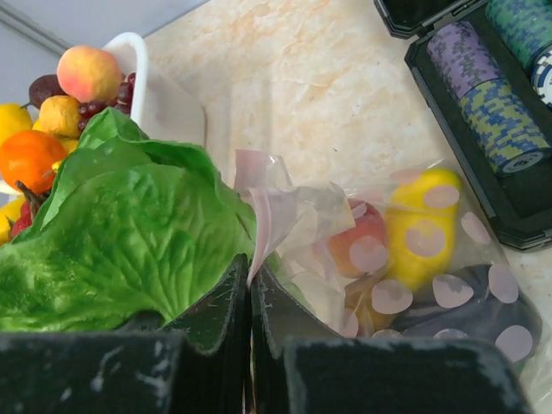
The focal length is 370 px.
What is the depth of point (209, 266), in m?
0.144
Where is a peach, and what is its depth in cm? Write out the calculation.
Position in the image: (88, 68)
Edge pixels: (57, 74), (122, 74)
Size in pixels = 122 − 57 = 65 px
True size ≈ 8.2 cm
Distance = focal length × true size / size in pixels = 370 × 8.2 / 65 = 46.7 cm
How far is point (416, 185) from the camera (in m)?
0.313
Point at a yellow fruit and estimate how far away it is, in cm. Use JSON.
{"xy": [4, 120], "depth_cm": 52.1}
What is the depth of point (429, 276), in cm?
26.4
